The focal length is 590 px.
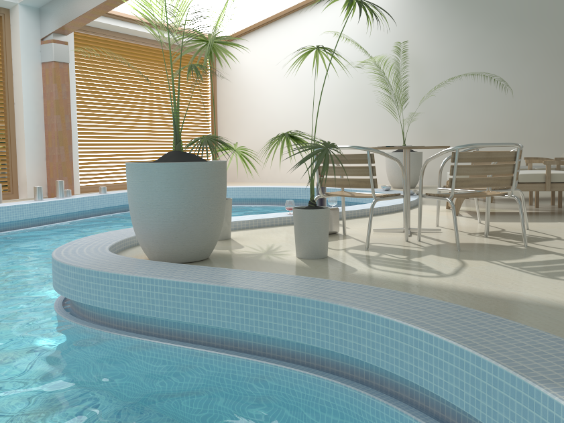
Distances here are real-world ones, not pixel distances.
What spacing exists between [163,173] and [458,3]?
903cm

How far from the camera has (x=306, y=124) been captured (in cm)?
1270

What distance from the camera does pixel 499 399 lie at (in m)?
1.74

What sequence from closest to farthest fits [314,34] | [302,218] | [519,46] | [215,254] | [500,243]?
[302,218] < [215,254] < [500,243] < [519,46] < [314,34]

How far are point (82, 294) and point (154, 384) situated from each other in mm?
1030

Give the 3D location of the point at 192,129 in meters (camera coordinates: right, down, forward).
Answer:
(-2.04, -1.89, 13.51)

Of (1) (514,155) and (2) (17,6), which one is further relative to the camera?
(2) (17,6)

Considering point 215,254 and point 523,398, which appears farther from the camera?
point 215,254

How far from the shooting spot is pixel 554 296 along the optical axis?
9.28ft

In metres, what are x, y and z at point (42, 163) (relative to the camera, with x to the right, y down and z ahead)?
(-3.90, -0.79, 9.58)

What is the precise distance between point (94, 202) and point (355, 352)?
734 cm

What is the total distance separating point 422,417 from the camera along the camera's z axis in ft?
7.04

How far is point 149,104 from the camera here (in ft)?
40.4

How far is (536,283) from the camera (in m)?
3.11

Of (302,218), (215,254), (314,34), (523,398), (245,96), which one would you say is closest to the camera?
(523,398)

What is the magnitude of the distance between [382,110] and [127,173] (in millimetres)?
8761

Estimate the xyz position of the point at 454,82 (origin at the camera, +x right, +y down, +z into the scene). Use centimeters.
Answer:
(320, -239, 1104)

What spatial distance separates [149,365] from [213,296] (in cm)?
42

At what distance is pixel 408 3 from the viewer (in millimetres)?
11326

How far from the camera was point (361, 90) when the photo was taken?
1199 cm

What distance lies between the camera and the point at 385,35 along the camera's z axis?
11623 mm

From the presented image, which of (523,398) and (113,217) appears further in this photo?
(113,217)

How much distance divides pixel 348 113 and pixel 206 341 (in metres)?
9.73
